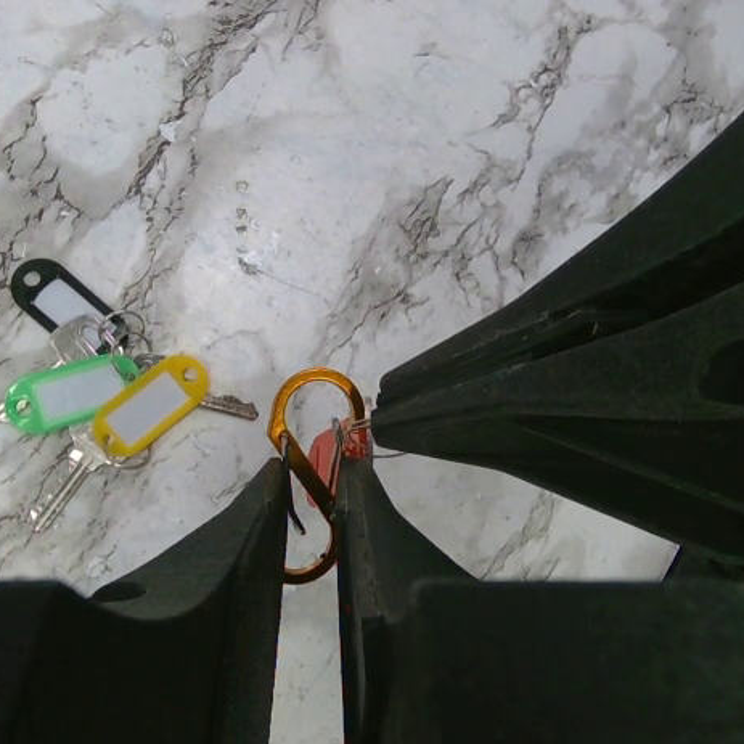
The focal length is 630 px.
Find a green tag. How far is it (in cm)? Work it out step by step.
Position in the image: (52, 400)
Edge pixels: (6, 412), (137, 375)
Size in the image = √((137 − 6)² + (412 − 375)²) = 136 px
Physical size ≈ 4.8 cm
Distance = focal length × physical size ÷ size in the image = 630 × 4.8 ÷ 136 = 22.2 cm
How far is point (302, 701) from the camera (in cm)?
24.7
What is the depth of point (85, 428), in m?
0.236
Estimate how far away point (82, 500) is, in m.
0.233
